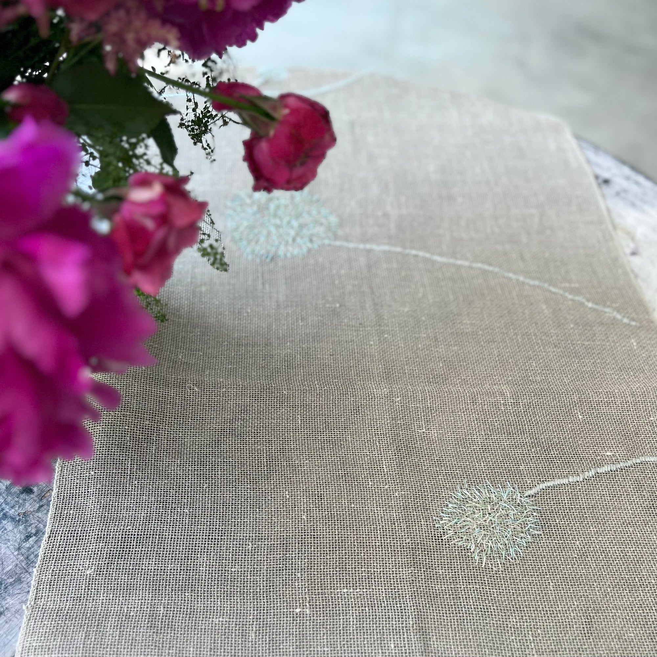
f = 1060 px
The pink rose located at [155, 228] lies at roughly 40.4 centimeters from the camera.
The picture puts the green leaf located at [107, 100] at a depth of 46.7 centimeters.
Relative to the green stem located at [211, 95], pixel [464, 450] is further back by 14.7 centimeters.
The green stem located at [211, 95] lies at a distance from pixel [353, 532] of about 24.3 centimeters.
